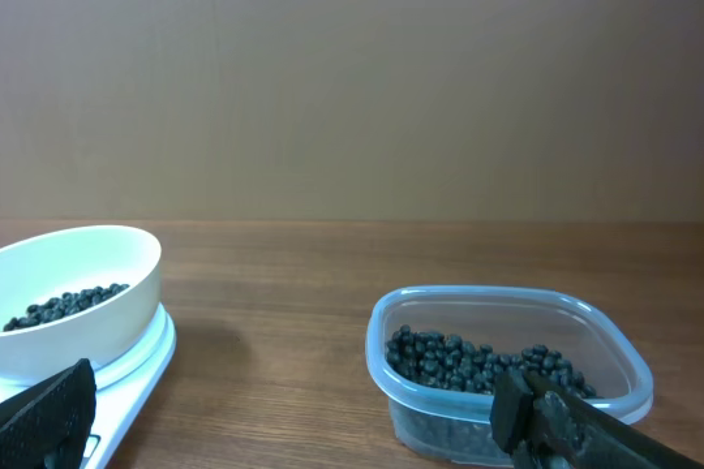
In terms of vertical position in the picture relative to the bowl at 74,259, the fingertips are further down.
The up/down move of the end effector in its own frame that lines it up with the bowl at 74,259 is 121 mm down.
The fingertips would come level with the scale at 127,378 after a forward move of 179 mm.
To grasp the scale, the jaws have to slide left.
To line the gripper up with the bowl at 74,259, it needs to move 221 mm to the left.
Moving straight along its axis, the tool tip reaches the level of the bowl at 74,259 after 287 mm.
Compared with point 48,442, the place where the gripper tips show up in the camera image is higher.
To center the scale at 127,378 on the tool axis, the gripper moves 137 mm to the left and 168 mm down.
